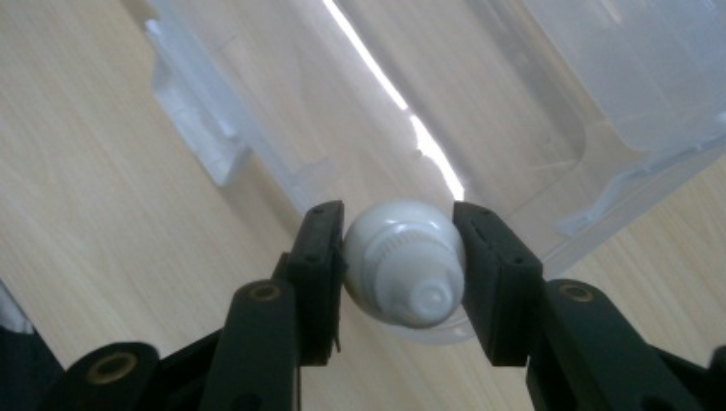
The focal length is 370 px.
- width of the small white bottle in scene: 2.6 cm
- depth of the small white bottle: 7.9 cm
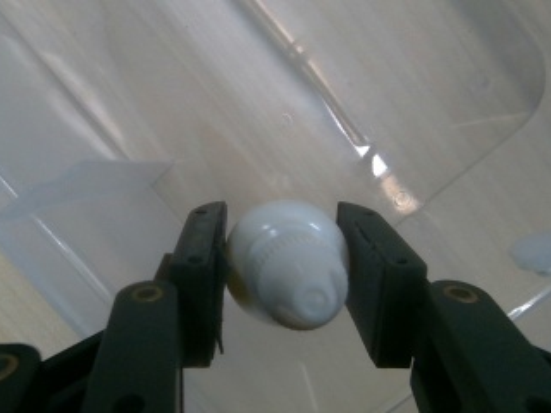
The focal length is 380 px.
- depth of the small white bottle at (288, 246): 7.8 cm
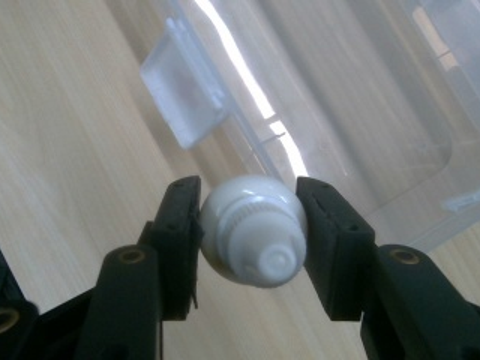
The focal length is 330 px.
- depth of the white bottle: 7.9 cm
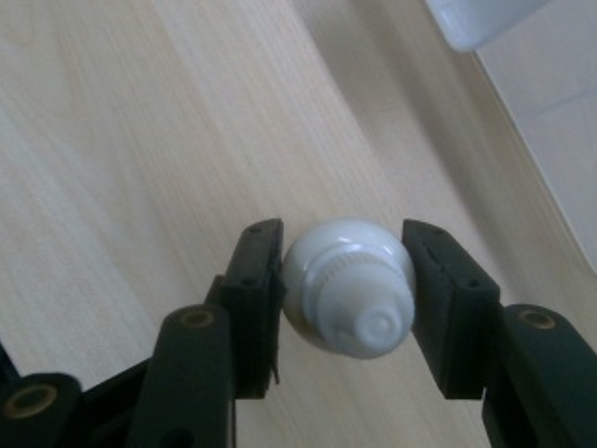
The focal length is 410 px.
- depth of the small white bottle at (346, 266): 7.9 cm
